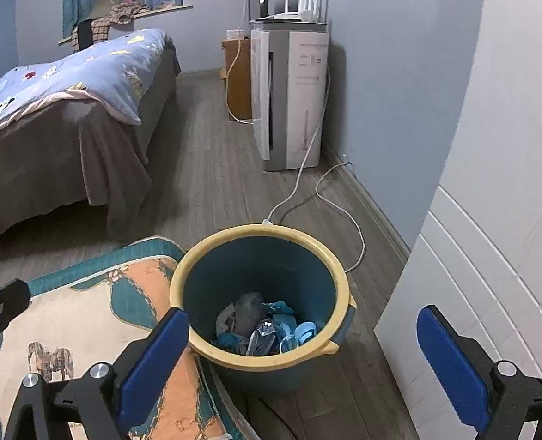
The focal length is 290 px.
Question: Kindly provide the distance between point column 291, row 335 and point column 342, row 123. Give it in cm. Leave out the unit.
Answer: 80.5

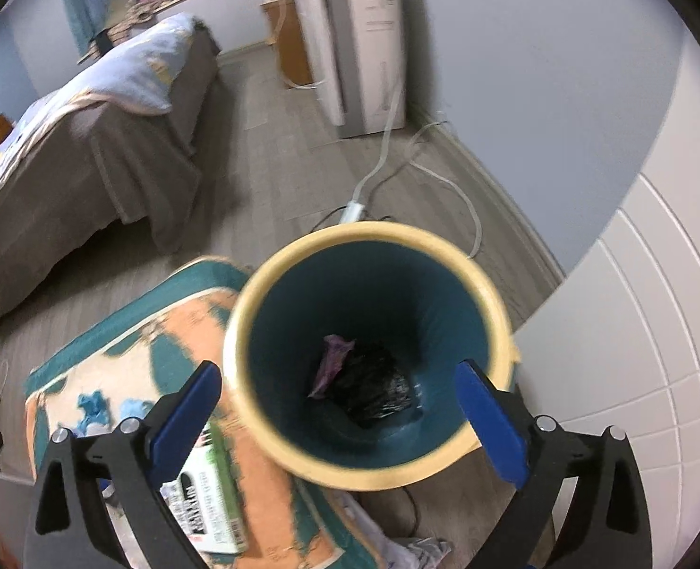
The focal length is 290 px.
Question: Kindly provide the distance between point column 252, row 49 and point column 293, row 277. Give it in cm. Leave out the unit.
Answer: 303.9

